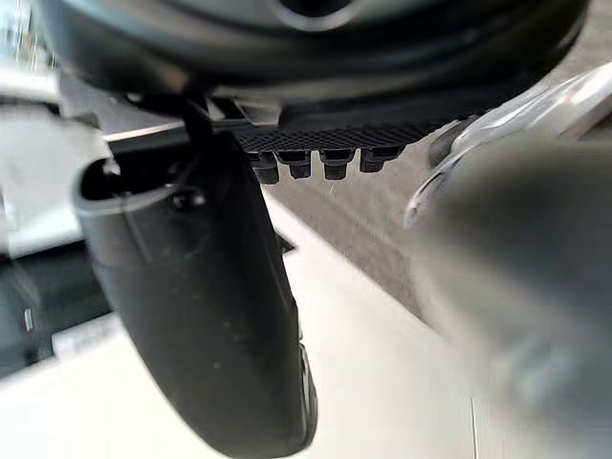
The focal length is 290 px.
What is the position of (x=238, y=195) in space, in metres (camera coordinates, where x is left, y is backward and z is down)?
(0.014, -0.057, -0.008)

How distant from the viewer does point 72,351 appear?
257mm

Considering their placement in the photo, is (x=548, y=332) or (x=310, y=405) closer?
(x=310, y=405)

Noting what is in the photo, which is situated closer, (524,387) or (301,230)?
(524,387)

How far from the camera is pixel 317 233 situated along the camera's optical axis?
76.1 centimetres

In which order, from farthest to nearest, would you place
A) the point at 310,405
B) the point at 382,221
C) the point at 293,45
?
the point at 382,221 > the point at 310,405 > the point at 293,45

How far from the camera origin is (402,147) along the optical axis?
0.093 metres

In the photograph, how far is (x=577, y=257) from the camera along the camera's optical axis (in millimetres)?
127

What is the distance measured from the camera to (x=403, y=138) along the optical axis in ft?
0.254

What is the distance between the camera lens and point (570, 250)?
12.8 centimetres

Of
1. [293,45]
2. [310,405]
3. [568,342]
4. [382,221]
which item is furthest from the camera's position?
[382,221]

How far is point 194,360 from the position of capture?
0.188 ft

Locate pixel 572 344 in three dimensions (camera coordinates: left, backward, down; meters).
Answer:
(-0.119, -0.131, 0.050)

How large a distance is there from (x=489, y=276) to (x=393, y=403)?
1.153 ft

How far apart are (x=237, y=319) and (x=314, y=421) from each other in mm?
68

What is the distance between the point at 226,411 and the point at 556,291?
0.148m

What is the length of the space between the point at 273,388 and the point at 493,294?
12.5 centimetres

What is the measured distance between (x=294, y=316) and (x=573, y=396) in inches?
5.86

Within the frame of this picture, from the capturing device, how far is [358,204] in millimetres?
697

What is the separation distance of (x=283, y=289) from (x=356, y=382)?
0.398 meters

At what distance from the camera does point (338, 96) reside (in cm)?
5.4

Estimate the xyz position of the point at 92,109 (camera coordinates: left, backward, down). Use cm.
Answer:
(3.8, -5.0, -2.2)
